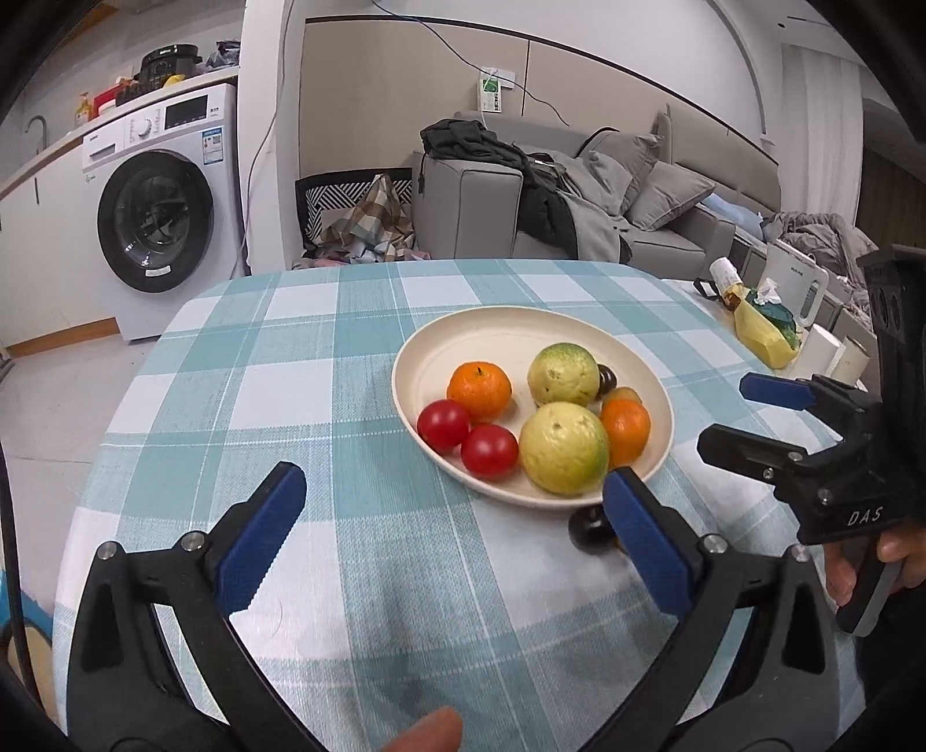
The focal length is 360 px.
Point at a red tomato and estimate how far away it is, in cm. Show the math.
Pixel: (490, 448)
Opposite edges: (460, 452), (518, 452)
Apparent size = 518 − 460 = 58 px
Actual size ≈ 3.6 cm
Depth = focal length × actual size / apparent size = 360 × 3.6 / 58 = 22.3 cm
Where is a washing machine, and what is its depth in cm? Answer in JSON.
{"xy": [165, 260], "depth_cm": 91.9}
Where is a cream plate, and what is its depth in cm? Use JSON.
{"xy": [503, 335], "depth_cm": 35.5}
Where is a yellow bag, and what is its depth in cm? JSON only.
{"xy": [757, 332], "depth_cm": 58.1}
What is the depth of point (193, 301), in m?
0.379
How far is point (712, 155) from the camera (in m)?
1.969
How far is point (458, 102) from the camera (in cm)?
162.9
